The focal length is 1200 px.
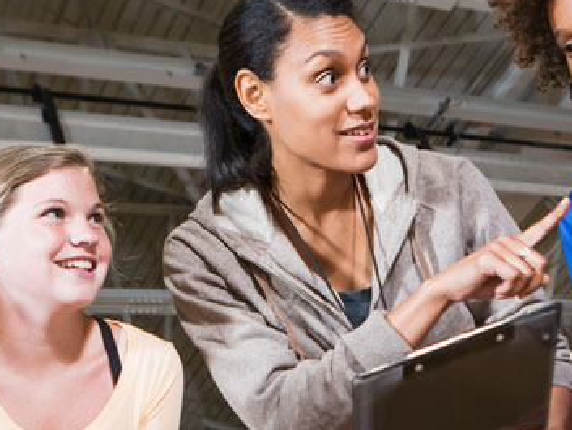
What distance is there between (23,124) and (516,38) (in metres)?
4.29

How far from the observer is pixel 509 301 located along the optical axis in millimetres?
2489

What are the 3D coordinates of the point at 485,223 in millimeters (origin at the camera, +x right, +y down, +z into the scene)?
(440, 17, 2632)

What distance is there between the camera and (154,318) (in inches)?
477

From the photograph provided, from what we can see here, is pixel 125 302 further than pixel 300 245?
Yes

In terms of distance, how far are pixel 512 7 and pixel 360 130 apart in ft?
2.69

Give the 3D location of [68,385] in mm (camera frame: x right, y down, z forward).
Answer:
(-461, 361, 2596)

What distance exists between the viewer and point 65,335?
103 inches

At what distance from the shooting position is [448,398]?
2031mm

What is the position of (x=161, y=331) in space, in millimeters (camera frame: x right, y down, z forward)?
(-1237, 1156, 12084)

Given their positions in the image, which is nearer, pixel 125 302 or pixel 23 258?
pixel 23 258

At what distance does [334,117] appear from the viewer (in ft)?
8.21

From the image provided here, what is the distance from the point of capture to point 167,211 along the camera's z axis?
33.7 ft

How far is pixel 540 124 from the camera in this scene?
828 centimetres

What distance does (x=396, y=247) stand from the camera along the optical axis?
8.20 feet

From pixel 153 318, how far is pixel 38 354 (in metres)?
9.58

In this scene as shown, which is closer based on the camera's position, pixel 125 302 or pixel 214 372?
pixel 214 372

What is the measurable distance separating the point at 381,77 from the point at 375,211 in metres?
7.22

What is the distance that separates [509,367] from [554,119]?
651cm

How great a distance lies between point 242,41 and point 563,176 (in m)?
5.94

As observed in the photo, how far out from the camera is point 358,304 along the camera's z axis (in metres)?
2.48
